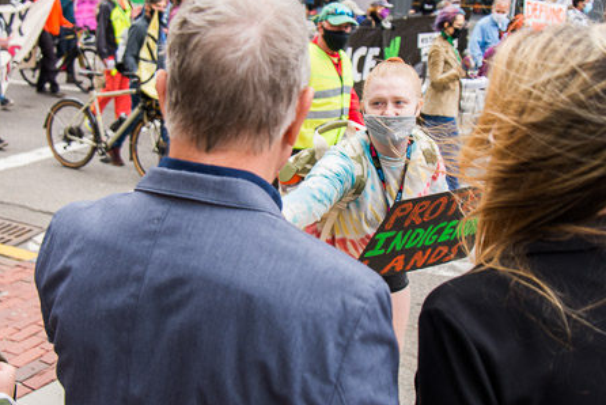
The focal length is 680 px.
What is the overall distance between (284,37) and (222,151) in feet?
0.75

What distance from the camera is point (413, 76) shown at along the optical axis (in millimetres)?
2894

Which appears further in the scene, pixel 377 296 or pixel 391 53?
pixel 391 53

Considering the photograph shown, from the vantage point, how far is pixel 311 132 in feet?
15.5

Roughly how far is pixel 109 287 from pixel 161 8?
7.71m

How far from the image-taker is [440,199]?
228cm

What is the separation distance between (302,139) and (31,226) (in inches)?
99.0

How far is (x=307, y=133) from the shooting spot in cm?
476

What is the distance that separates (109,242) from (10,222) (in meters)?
5.12

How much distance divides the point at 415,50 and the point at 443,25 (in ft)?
2.39

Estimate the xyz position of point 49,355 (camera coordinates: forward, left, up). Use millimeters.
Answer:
(3708, 1394, -839)

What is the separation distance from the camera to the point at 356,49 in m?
7.84

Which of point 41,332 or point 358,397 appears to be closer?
point 358,397

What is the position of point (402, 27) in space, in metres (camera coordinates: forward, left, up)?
(8.48, -1.24, 2.19)

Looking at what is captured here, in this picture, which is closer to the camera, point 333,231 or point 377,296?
point 377,296

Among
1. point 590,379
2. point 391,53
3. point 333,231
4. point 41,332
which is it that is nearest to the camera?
point 590,379

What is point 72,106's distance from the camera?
24.8 ft

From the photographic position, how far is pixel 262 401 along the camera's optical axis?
3.53 feet

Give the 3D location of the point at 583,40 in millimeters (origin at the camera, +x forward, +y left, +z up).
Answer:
(1131, -461, 268)

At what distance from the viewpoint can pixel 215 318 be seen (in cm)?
106

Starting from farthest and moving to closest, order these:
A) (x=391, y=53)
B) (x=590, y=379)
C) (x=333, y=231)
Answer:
(x=391, y=53) > (x=333, y=231) > (x=590, y=379)

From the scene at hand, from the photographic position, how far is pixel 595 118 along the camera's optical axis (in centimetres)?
108

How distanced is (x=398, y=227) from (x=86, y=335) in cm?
127
